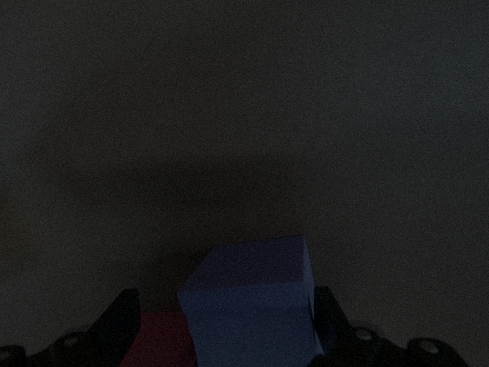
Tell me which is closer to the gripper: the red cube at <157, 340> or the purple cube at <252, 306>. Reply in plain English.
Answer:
It's the purple cube.
